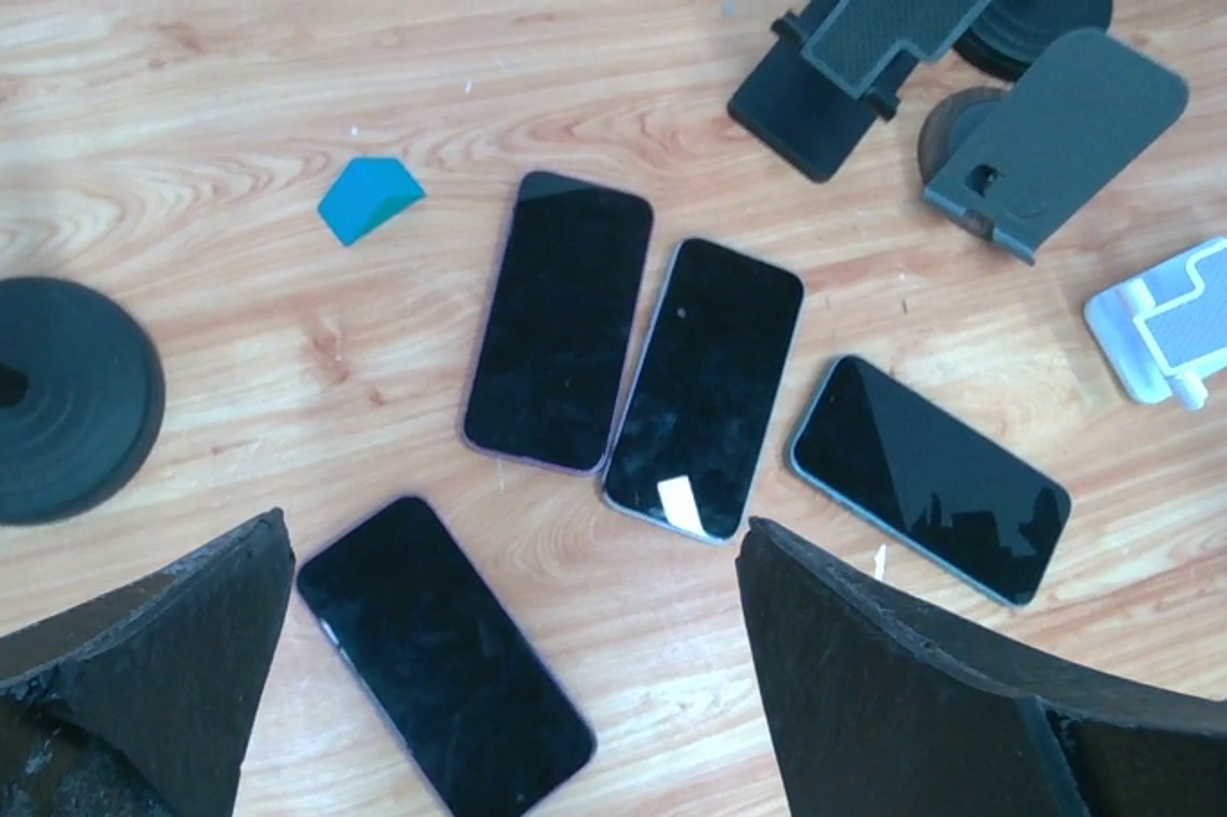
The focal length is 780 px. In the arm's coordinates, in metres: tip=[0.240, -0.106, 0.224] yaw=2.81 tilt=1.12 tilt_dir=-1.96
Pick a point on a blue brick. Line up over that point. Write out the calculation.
Blue brick: pixel (378, 189)
Going straight down, the gripper lands at: (466, 578)
Error right in the picture: about -0.048 m
Error up in the picture: about 0.185 m
Picture right, in the arm's axes = (cos(yaw), sin(yaw)) = (cos(2.81), sin(2.81)) = (-0.946, 0.326)
Picture up, in the arm's axes = (-sin(yaw), cos(yaw)) = (-0.326, -0.946)
Move = error right * picture right + error up * picture up = -0.048 * (-0.946, 0.326) + 0.185 * (-0.326, -0.946) = (-0.015, -0.191) m
Goal = tip + move = (0.240, -0.106) + (-0.015, -0.191) = (0.225, -0.297) m
Length of the move = sqrt((-0.015)^2 + (-0.191)^2) = 0.192 m
Lined up already (within 0.02 m)? 0.192 >= 0.02, so no
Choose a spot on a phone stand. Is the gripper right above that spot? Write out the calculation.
Phone stand: pixel (1177, 322)
Going straight down, the gripper lands at: (466, 578)
Error right in the picture: about 0.343 m
Error up in the picture: about 0.124 m
Picture right, in the arm's axes = (cos(yaw), sin(yaw)) = (cos(2.81), sin(2.81)) = (-0.946, 0.326)
Picture up, in the arm's axes = (-sin(yaw), cos(yaw)) = (-0.326, -0.946)
Move = error right * picture right + error up * picture up = 0.343 * (-0.946, 0.326) + 0.124 * (-0.326, -0.946) = (-0.365, -0.005) m
Goal = tip + move = (0.240, -0.106) + (-0.365, -0.005) = (-0.125, -0.111) m
Length of the move = sqrt((-0.365)^2 + (-0.005)^2) = 0.365 m
Lined up (within 0.02 m)? 0.365 >= 0.02, so no
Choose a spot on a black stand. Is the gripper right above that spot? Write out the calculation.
Black stand: pixel (24, 385)
Going straight down, the gripper lands at: (466, 578)
Error right in the picture: about -0.192 m
Error up in the picture: about 0.078 m
Picture right, in the arm's axes = (cos(yaw), sin(yaw)) = (cos(2.81), sin(2.81)) = (-0.946, 0.326)
Picture up, in the arm's axes = (-sin(yaw), cos(yaw)) = (-0.326, -0.946)
Move = error right * picture right + error up * picture up = -0.192 * (-0.946, 0.326) + 0.078 * (-0.326, -0.946) = (0.156, -0.136) m
Goal = tip + move = (0.240, -0.106) + (0.156, -0.136) = (0.396, -0.242) m
Length of the move = sqrt(0.156^2 + (-0.136)^2) = 0.207 m
Lined up (within 0.02 m)? 0.207 >= 0.02, so no
